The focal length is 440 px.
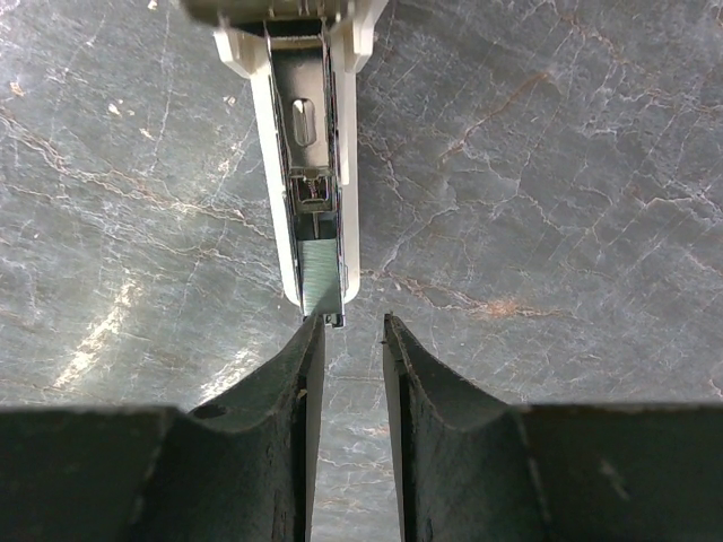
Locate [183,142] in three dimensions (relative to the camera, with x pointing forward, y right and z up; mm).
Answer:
(141, -57, 41)

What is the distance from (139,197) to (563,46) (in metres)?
0.147

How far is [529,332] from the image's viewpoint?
0.216 meters

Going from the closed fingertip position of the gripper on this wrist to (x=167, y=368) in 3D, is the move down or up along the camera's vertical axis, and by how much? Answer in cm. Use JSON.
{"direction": "down", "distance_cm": 2.7}

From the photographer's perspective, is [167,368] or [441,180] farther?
[167,368]

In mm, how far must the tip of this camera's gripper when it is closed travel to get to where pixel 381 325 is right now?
54

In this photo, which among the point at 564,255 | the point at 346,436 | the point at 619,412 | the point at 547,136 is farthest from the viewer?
the point at 346,436

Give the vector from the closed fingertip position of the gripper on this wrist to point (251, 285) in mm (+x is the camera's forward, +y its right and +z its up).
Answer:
(30, -42, 13)

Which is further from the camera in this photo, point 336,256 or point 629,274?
point 629,274

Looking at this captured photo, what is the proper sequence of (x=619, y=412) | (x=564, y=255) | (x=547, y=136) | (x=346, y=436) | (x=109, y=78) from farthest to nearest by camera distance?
(x=346, y=436)
(x=564, y=255)
(x=547, y=136)
(x=109, y=78)
(x=619, y=412)

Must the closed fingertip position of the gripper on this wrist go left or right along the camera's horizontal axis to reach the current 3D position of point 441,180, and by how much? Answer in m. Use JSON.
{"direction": "right", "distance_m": 0.032}

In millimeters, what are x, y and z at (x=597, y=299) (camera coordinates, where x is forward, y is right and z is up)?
(208, 112, -13)

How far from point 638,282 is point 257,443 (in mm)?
209

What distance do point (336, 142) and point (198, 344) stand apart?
0.403 feet

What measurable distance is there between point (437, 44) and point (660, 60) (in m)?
0.075

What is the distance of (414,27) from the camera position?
0.129 meters

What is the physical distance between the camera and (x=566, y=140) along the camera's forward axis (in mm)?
156

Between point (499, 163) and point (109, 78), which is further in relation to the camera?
point (499, 163)

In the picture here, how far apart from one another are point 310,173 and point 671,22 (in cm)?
12.3

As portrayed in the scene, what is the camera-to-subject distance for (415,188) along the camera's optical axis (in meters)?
0.161

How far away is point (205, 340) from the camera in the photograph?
19.4 centimetres

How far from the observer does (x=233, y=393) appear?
0.085 metres

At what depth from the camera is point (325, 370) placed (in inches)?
8.49

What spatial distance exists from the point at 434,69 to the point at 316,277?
0.074m

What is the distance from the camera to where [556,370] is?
0.780ft

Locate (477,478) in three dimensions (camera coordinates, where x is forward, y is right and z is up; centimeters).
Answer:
(4.9, 1.3, -2.3)

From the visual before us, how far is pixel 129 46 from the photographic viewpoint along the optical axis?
0.123 meters
